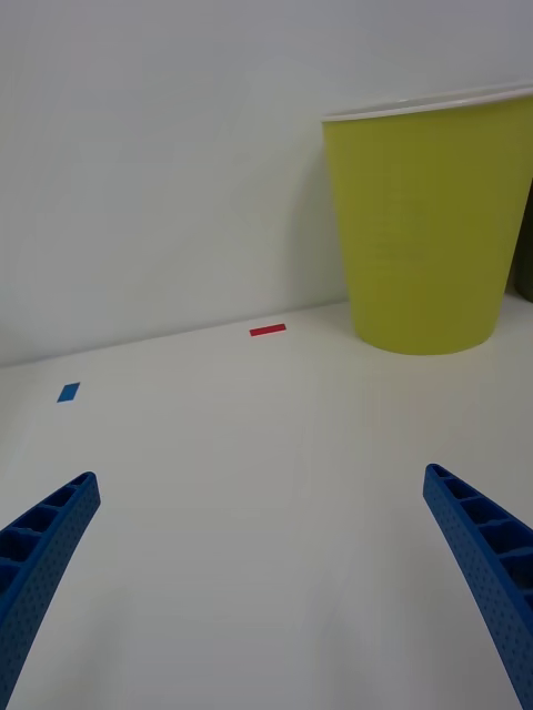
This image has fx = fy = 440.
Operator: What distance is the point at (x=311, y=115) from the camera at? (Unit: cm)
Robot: Approximately 48.0 cm
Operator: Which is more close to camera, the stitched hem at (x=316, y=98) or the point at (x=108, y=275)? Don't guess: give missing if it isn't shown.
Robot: missing
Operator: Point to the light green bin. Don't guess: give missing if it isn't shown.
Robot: (x=434, y=227)
